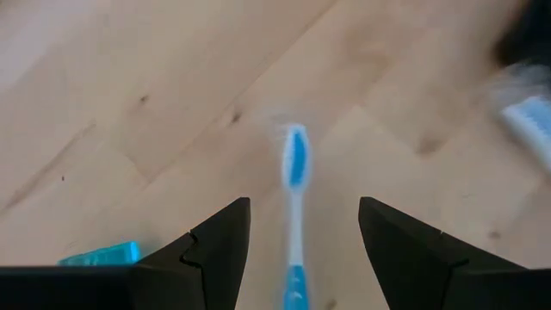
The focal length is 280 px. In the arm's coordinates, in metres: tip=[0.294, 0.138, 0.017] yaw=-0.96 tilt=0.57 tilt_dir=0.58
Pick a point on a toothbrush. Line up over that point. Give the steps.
Toothbrush: at (295, 164)
Going straight down, the gripper lands at: (298, 209)
Gap right in the image ≈ 0.000 m
Gap up in the image ≈ 0.022 m
Image right, in the arm's axes = (cos(yaw), sin(yaw)) = (cos(-0.96), sin(-0.96)) = (0.574, -0.819)
Image up, in the arm's axes = (-sin(yaw), cos(yaw)) = (0.819, 0.574)
Move = gap right × image right + gap up × image up = 0.000 × (0.574, -0.819) + 0.022 × (0.819, 0.574) = (0.018, 0.013) m
Target = tip + move = (0.294, 0.138) + (0.018, 0.013) = (0.312, 0.151) m
Length of the move = √(0.018² + 0.013²) = 0.022 m
Lined up before the move (within 0.02 m)? 0.022 ≥ 0.02, so no
